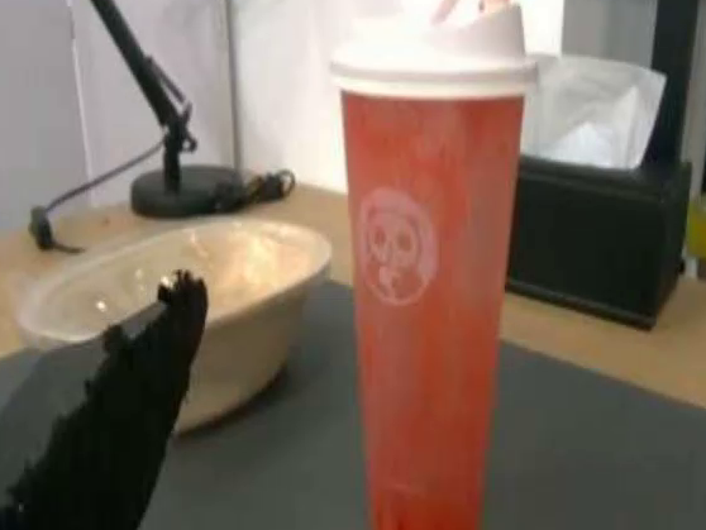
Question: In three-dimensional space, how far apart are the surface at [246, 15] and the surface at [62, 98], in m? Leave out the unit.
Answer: 0.434

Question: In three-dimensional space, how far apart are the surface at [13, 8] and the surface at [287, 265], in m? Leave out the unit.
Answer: 0.884

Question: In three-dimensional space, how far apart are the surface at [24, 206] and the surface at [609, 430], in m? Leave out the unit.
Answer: 1.099

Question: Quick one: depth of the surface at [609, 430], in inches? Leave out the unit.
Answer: 14.9

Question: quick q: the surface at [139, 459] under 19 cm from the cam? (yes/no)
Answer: yes

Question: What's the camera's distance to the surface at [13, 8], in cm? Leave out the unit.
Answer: 111.2

